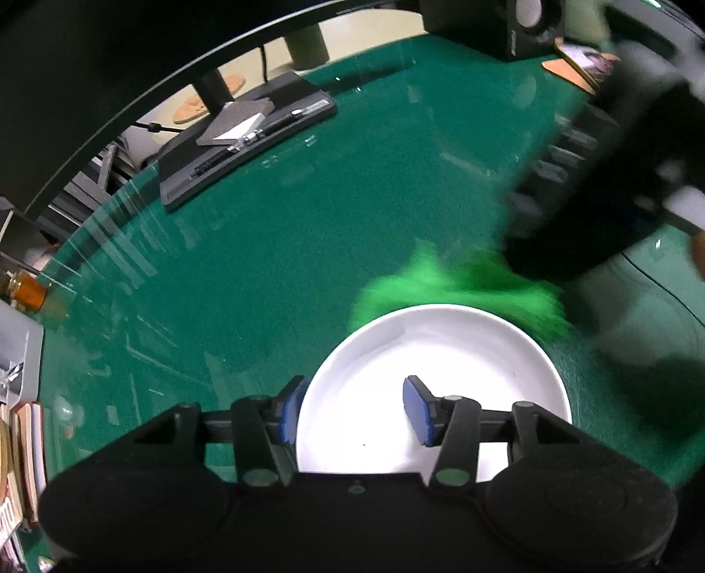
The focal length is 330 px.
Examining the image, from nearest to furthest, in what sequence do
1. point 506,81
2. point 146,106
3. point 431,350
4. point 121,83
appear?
point 431,350 → point 121,83 → point 146,106 → point 506,81

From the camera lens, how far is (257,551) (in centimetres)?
4.0

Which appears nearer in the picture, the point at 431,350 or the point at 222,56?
the point at 431,350

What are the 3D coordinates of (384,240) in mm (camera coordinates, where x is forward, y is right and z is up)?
(230, 19, 46)

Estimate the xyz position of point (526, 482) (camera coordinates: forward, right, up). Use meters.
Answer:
(0.053, 0.034, -0.036)

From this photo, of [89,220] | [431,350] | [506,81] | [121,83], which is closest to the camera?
[431,350]

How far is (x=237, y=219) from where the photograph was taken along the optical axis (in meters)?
0.278

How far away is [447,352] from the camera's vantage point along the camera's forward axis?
0.150 meters

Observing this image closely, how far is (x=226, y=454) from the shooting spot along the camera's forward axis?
184mm

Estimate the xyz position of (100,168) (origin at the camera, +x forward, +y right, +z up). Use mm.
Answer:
(1147, -1284, 679)

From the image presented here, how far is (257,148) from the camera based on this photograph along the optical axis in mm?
311

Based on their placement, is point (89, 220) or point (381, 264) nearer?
point (381, 264)

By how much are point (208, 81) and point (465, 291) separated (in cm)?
39.2

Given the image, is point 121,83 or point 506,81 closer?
point 121,83

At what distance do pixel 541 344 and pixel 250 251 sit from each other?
0.735 feet

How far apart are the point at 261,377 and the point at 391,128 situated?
259 mm

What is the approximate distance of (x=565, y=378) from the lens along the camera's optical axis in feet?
0.525

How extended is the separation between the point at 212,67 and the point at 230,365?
294mm

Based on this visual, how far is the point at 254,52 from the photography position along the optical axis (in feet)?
2.191

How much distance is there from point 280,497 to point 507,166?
0.918ft

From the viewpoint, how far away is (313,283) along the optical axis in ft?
0.746

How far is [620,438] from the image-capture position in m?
0.134

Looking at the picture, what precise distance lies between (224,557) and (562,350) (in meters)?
0.195
